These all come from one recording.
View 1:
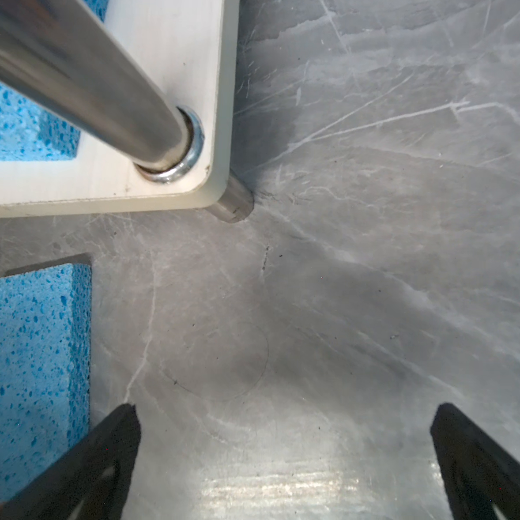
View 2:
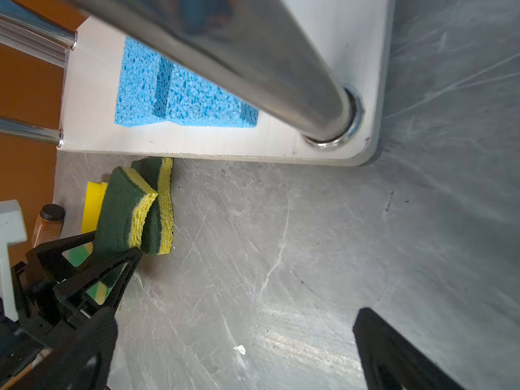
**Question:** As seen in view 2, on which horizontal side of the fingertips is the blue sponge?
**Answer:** left

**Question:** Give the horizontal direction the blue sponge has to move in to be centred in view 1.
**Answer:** right

